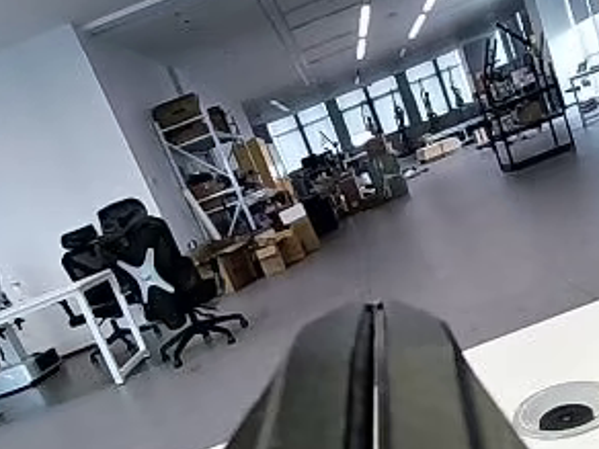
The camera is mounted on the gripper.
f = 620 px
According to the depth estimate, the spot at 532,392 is 42 cm from the camera.
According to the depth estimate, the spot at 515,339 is 54 cm from the camera.
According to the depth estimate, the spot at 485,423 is 6 cm from the camera.
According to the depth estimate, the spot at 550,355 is 47 cm from the camera.
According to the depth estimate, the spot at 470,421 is 6 cm from the camera.
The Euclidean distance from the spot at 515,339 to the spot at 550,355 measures 7 cm.
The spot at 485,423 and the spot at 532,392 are 40 cm apart.
